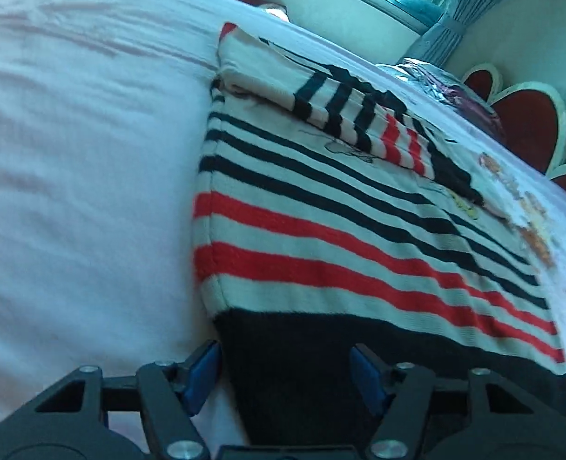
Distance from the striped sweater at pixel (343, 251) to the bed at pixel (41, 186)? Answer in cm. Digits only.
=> 19.2
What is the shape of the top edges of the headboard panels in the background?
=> Curved and rounded.
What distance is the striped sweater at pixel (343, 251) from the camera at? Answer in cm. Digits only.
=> 22.6
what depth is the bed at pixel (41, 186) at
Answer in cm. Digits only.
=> 15.9
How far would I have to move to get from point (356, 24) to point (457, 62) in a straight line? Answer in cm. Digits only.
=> 71.9
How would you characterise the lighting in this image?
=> Rather dim, with a cool bluish tint.
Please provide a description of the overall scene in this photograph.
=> A striped knitted garment, partly folded over at its far end, lies on a pale sheet that covers a bed. Two dark gripper fingers are visible along the lower edge, while a curved headboard, a bundle of fabric and a curtain appear in the background.
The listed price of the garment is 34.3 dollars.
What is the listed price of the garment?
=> The listed price of the garment is 34.3 dollars.
